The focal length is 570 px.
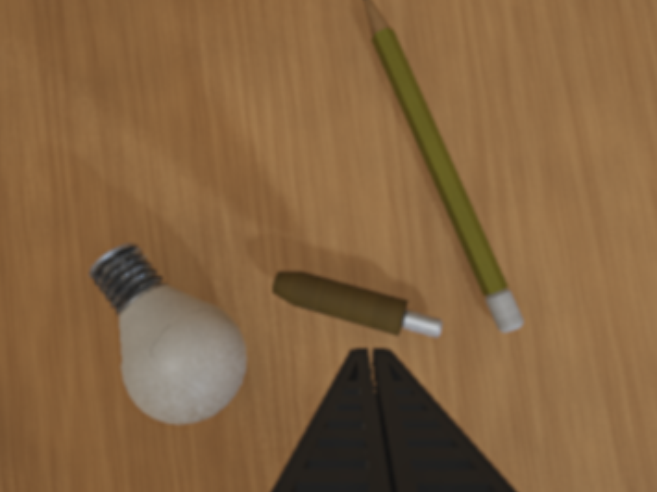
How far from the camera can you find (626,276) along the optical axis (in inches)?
6.21

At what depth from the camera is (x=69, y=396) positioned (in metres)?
0.196

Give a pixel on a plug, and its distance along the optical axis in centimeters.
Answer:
[352, 304], 16.4 centimeters

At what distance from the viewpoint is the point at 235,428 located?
0.599 ft

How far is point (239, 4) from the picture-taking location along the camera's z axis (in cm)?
18.3

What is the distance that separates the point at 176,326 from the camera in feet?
0.506

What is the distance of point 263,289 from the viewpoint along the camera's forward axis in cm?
18.1

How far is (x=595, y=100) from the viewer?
159mm

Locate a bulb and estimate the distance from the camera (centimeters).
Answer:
(169, 341), 15.2 centimeters

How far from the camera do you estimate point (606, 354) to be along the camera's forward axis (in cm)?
15.9

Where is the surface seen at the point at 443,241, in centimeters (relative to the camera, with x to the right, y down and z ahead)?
(3.4, -0.2, 16.9)

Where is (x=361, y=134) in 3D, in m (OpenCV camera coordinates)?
(0.010, -0.034, 0.174)

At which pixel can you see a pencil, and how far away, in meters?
[443, 172], 0.162 meters
